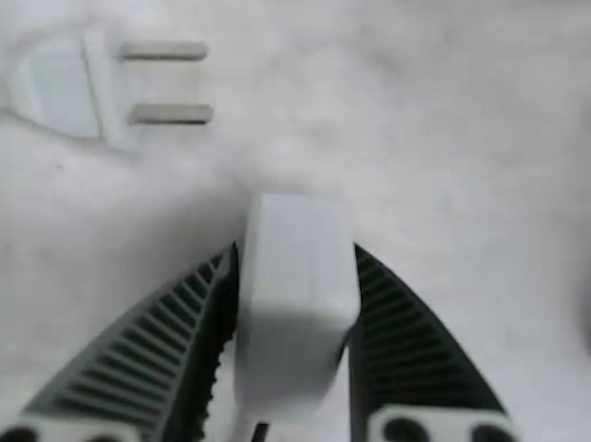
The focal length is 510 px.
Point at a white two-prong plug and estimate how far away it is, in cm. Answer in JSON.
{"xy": [62, 84], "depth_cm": 9.4}
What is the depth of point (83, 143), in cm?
11.1
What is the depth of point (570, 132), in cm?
11.3
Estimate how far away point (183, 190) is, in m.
0.117
